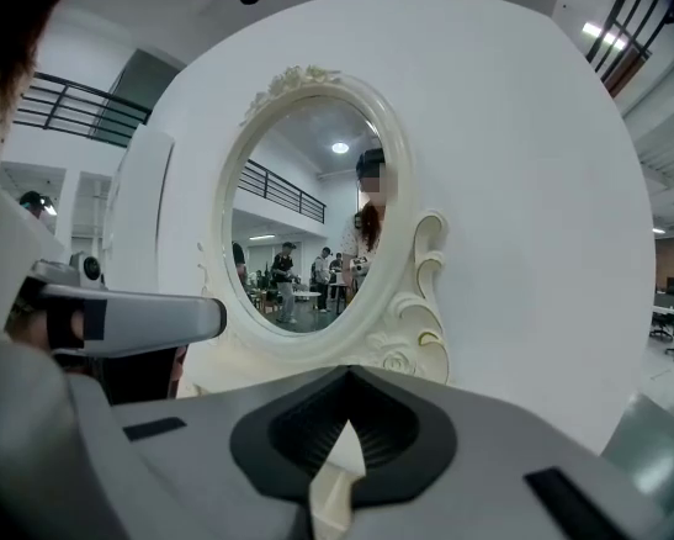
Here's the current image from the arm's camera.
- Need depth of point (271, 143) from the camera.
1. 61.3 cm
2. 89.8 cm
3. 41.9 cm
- 3.
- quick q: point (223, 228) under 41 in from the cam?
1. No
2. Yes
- 2.
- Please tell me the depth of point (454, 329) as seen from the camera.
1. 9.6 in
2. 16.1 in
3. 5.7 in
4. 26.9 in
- 1.
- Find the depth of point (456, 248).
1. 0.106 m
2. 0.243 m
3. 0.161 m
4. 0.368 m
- 2.
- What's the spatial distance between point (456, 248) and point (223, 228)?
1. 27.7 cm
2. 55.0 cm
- 2.
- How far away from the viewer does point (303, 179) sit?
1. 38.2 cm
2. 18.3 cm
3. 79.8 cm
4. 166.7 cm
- 1.
